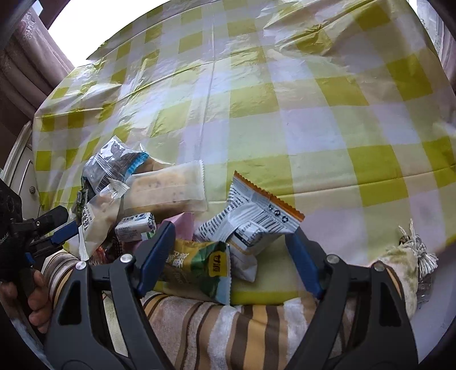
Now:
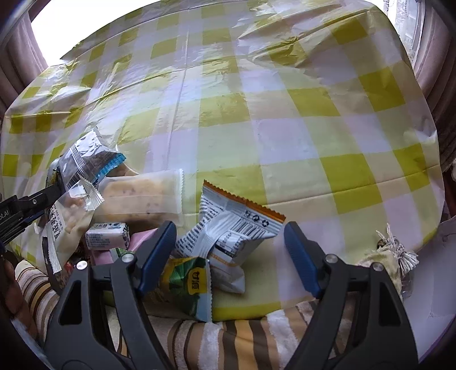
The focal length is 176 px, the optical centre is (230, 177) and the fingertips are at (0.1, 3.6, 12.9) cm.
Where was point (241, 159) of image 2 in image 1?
[270, 149]
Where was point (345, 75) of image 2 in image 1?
[372, 63]
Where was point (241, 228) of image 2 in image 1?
[261, 220]
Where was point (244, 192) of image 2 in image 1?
[272, 182]
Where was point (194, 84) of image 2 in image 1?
[224, 76]
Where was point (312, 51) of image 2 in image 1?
[337, 38]
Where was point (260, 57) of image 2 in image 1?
[287, 47]
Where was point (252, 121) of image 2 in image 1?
[281, 112]
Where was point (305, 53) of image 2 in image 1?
[331, 41]
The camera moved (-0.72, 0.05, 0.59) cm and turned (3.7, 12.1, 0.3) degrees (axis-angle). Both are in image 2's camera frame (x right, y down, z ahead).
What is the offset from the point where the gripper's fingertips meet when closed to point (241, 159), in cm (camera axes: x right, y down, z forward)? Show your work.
Same point in image 1: (270, 149)
Lens distortion: small
Corrected for the turn = (270, 149) rotated by (-3.7, -12.1, -0.3) degrees = (232, 161)
Shift in x = 232 - 241 = -9 px, too small to triangulate
Depth by eye ≈ 15.5 cm
Right of the camera = (x - centre x) · depth / focal length = (241 - 230) · 15.5 / 176 = 1.0 cm
Down from the camera = (y - centre y) · depth / focal length = (159 - 177) · 15.5 / 176 = -1.6 cm
From the fingertips = (right, down, depth) - fingertips = (1.0, -1.6, 15.5) - (0.1, 3.6, 12.9) = (0.9, -5.2, 2.6) cm
Between the fingers? no
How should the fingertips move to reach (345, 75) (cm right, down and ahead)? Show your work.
Same point in image 1: (372, 63)
Lens distortion: too large to triangulate
Depth by eye ≈ 17.5 cm
Right of the camera ≈ 16.0 cm
Down from the camera ≈ -14.2 cm
From the fingertips = (right, down, depth) - fingertips = (16.0, -14.2, 17.5) - (0.1, 3.6, 12.9) = (15.9, -17.8, 4.6) cm
Between the fingers? no
